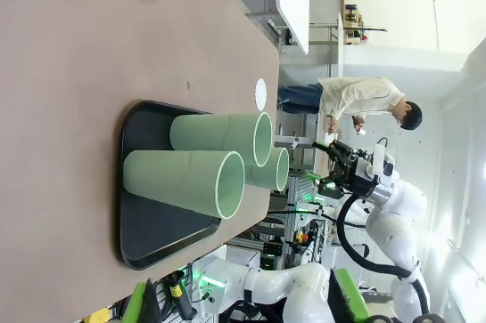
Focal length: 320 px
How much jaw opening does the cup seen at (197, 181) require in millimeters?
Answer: 71
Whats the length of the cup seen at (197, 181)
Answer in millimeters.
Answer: 170
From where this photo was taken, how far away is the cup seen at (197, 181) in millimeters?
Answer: 375
